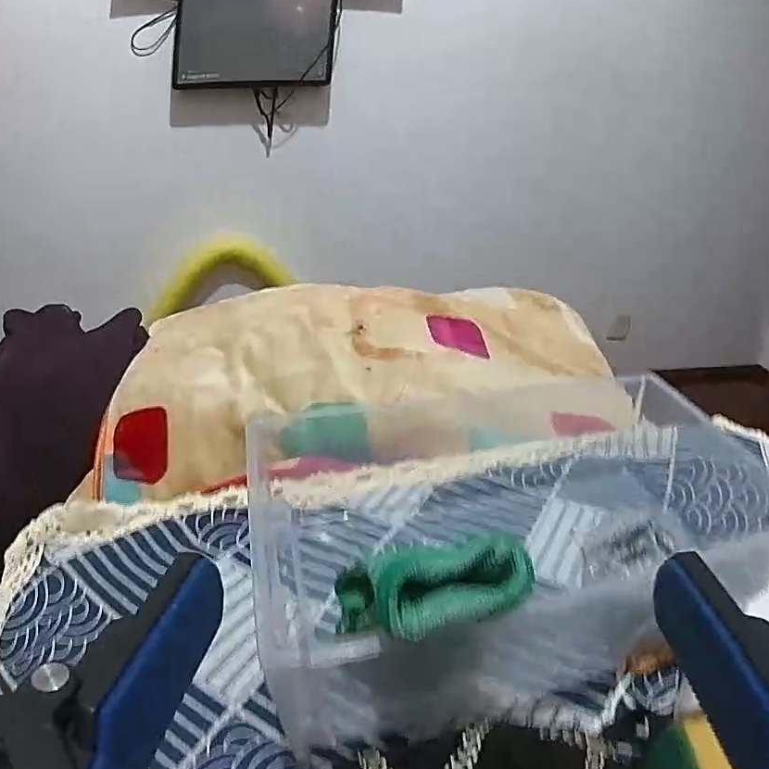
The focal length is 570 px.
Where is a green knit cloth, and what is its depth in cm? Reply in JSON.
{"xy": [416, 591], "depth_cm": 18.1}
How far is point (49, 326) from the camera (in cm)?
69.6
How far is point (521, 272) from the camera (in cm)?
173.2
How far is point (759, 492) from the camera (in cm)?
26.9
